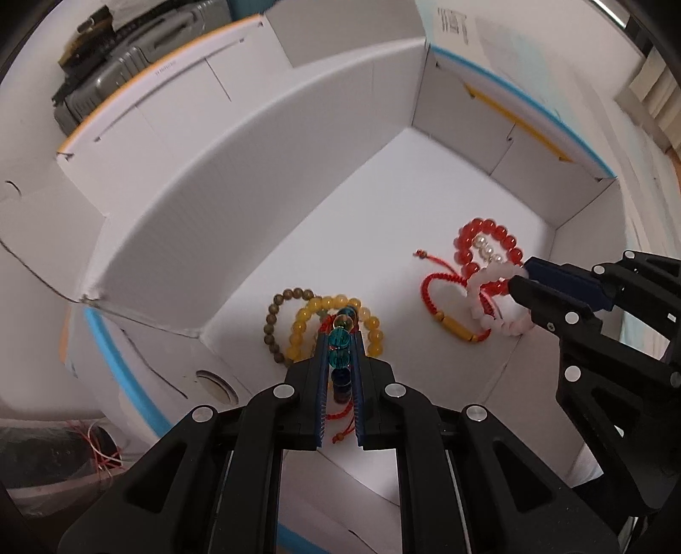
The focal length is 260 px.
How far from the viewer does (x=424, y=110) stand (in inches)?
9.53

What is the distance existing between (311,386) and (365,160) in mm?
232

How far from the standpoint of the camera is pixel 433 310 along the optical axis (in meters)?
0.20

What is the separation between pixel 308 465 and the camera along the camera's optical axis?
0.16 meters

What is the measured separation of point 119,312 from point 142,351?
30 millimetres

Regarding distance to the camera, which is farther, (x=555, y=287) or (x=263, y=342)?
(x=263, y=342)

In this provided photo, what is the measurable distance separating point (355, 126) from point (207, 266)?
0.530 feet

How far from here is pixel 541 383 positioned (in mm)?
129

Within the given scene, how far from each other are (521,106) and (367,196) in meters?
0.18

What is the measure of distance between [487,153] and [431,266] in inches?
6.09

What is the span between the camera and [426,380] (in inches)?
7.29

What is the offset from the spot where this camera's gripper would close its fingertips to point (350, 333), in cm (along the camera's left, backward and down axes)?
(-0.6, 0.5, -0.9)

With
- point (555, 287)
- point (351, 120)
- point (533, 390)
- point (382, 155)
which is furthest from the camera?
point (382, 155)

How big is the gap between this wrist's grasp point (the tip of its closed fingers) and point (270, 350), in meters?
0.08

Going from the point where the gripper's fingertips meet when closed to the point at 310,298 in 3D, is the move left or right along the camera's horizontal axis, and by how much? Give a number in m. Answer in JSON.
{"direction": "left", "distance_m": 0.021}

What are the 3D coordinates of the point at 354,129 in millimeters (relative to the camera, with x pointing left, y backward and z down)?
(-14, -195, -127)

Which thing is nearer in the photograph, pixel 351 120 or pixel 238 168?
pixel 238 168

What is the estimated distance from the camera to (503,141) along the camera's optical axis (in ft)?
0.67

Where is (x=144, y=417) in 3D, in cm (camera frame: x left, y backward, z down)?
(7.4, -6.9, 5.3)

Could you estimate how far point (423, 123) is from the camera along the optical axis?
0.854ft

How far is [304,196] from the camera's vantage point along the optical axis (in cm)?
20.6

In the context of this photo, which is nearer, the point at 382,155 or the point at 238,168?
the point at 238,168

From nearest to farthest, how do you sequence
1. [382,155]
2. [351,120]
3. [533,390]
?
[533,390]
[351,120]
[382,155]

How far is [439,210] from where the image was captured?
0.23 m

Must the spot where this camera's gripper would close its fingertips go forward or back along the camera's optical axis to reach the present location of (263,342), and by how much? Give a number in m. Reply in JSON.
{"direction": "forward", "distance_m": 0.064}

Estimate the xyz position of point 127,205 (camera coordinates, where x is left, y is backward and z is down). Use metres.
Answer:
(0.255, -0.229, -0.090)

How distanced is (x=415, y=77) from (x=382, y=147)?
0.295 feet
